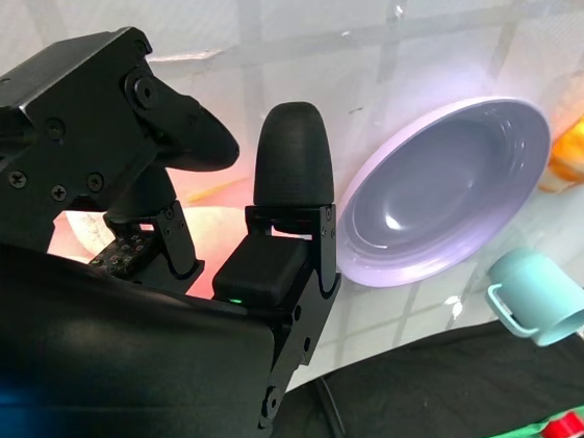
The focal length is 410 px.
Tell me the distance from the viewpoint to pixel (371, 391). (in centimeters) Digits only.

77.1

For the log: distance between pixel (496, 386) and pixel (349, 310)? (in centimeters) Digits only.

53.4

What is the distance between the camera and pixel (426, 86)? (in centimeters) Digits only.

29.4

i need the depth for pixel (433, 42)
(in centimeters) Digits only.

27.1

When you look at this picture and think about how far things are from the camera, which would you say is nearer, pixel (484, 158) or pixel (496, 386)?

pixel (484, 158)

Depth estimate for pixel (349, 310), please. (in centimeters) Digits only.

46.8

